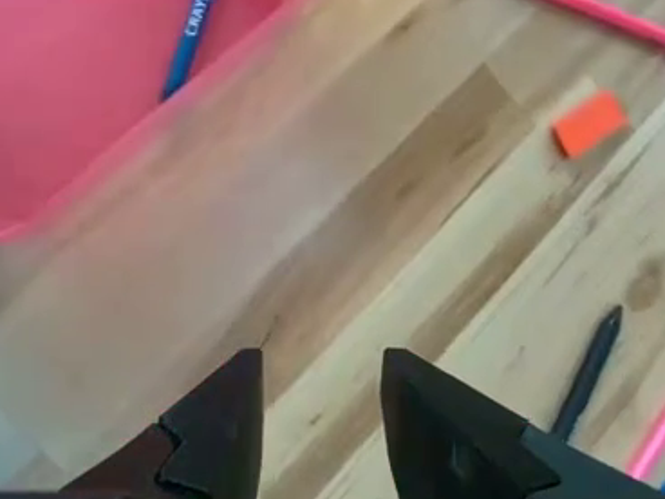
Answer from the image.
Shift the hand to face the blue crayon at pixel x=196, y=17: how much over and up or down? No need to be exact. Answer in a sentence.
Aligning the claw with the blue crayon at pixel x=196, y=17 in the gripper's own frame takes 46 mm left and 75 mm up.

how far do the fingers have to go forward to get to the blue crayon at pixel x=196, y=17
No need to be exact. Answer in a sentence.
The approach depth from the fingertips to the blue crayon at pixel x=196, y=17 is about 177 mm.

